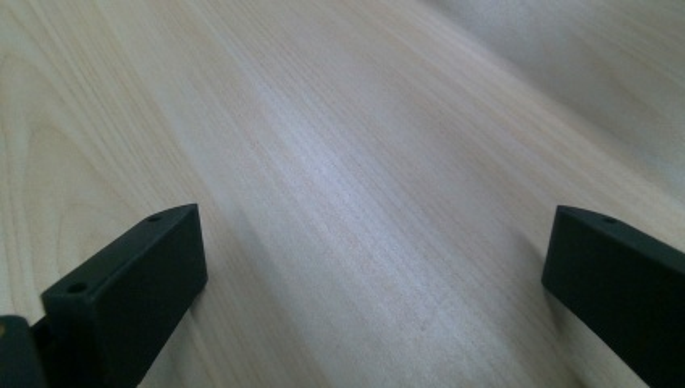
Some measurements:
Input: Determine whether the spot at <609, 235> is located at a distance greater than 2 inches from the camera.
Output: Yes
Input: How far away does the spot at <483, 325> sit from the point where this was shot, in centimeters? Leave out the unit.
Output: 12.3
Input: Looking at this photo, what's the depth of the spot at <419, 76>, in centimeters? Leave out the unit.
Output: 17.5
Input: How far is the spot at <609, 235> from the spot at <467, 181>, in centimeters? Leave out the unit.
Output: 7.4
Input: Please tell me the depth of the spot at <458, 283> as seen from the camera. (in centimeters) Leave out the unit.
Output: 12.9
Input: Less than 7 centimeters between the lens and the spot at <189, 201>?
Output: No
